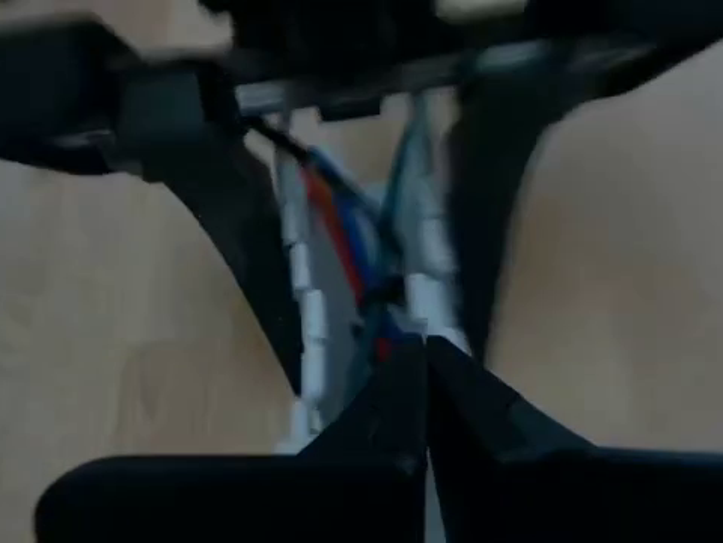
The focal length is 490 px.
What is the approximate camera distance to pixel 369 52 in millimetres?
120

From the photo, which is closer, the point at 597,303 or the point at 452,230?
the point at 452,230

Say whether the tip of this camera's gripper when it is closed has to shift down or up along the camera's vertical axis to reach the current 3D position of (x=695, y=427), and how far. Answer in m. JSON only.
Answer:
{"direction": "down", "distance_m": 0.027}

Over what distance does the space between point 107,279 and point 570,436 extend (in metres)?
0.195

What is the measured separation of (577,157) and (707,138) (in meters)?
0.048

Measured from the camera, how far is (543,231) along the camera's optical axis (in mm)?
178

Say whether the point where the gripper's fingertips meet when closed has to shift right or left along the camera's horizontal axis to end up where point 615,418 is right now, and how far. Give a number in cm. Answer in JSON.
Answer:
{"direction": "right", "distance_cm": 6.4}

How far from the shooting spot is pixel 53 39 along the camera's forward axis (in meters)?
0.112

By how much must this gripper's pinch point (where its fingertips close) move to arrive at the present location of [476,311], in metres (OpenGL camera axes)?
(0.019, 0.008, -0.027)

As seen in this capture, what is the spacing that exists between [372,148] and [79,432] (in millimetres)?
157

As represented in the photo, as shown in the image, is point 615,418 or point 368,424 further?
point 615,418

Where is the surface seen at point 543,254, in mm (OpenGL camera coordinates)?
(65, 6, -174)

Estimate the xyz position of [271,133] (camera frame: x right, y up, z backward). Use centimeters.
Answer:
(-2.5, 3.9, -14.0)

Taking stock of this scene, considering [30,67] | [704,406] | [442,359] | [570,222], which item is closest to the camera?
[442,359]

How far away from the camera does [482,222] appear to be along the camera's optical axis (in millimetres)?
131

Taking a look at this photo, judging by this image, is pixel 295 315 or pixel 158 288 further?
pixel 158 288

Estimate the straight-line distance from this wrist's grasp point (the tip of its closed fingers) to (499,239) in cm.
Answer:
4.4

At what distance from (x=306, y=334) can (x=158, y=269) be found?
0.331 ft

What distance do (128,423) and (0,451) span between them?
50 mm

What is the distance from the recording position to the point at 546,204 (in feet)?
0.598

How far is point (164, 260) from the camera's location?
0.668ft

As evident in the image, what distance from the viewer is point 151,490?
0.036 metres

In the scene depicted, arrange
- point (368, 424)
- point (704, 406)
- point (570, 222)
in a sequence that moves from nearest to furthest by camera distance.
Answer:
point (368, 424) < point (704, 406) < point (570, 222)

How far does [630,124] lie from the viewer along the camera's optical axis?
0.190 metres

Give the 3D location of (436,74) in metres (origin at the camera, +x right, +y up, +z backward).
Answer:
(0.020, 0.052, -0.129)

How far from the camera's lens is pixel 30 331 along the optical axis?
0.201 metres

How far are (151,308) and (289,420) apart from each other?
2.95 inches
